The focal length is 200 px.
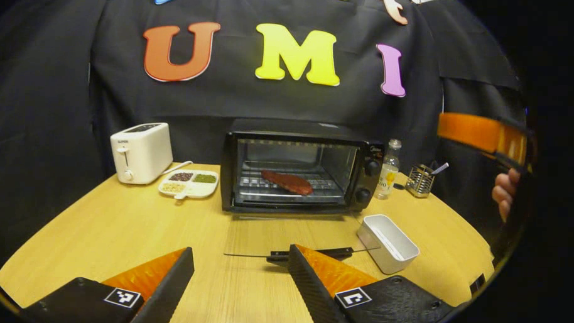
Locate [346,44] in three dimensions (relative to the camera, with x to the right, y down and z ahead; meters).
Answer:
(0.275, -0.536, 0.670)

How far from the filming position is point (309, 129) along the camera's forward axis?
42.2 centimetres

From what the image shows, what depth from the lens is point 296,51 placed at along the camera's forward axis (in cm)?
64.0

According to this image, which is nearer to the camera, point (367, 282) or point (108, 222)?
point (367, 282)

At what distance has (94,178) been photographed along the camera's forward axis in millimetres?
503

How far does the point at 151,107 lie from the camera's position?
566 mm

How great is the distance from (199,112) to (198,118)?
2.3 cm

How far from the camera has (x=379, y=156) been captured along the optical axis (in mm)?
386

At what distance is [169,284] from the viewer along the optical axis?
7.6cm

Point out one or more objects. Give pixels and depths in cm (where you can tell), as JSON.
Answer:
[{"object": "empty white rectangular tray", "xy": [387, 243]}, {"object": "white toaster", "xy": [140, 151], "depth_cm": 39.3}, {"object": "light wooden table", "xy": [146, 231], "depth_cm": 27.7}, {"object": "clear bottle", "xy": [387, 169]}, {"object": "black electric oven", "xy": [301, 167], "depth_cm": 56.8}, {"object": "wire-mesh holder", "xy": [418, 181]}]

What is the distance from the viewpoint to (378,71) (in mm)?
712

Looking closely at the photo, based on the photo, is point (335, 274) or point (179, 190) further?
point (179, 190)

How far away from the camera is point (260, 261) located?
28.3 cm

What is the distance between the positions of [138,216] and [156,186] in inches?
5.65

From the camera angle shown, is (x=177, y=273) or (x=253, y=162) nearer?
(x=177, y=273)

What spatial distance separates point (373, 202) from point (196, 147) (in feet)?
1.97

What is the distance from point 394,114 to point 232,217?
2.629 ft

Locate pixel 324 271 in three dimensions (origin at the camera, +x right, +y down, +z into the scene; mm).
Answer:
(26, 74, 103)
